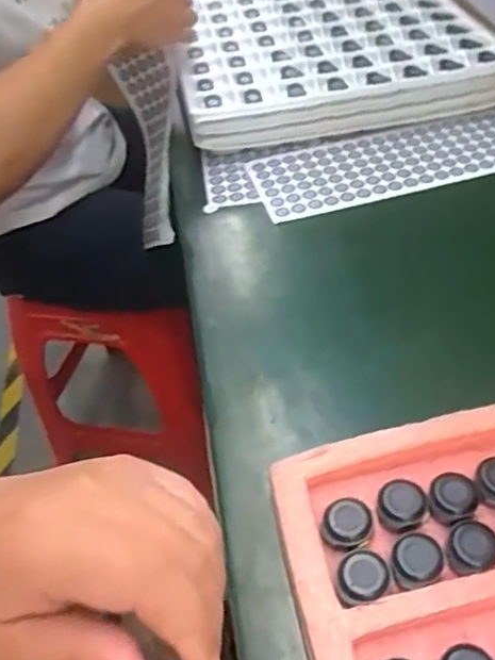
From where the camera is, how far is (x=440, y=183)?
600 millimetres

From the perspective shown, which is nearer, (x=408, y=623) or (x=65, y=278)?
(x=408, y=623)

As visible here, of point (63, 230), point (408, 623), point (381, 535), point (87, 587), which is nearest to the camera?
point (87, 587)

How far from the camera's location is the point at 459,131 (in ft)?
2.123

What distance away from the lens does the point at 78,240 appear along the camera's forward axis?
2.992 ft

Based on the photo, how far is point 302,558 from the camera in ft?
1.123

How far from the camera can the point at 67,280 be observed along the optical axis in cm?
95.1

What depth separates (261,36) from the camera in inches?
29.12

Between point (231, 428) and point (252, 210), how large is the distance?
0.251 meters

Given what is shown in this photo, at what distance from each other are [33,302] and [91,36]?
497 mm

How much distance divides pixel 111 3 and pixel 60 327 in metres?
0.542

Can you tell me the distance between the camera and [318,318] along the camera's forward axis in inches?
19.93

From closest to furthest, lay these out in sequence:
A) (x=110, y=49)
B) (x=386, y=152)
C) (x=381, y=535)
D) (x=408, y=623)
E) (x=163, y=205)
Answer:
(x=408, y=623) < (x=381, y=535) < (x=110, y=49) < (x=386, y=152) < (x=163, y=205)

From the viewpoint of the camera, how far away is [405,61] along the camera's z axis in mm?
668

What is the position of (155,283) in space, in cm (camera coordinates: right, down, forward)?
(-13.5, -6.9, 96.7)

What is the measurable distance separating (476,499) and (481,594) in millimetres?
54

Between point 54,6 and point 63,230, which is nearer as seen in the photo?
point 54,6

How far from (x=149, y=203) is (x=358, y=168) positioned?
9.90 inches

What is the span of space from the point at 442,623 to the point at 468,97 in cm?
53.5

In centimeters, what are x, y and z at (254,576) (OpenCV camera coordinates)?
(0.5, 14.4, 36.7)

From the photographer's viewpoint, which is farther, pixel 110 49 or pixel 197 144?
pixel 197 144

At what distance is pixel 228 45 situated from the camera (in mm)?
739

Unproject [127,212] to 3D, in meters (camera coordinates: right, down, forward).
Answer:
(-0.166, -0.164, 0.907)
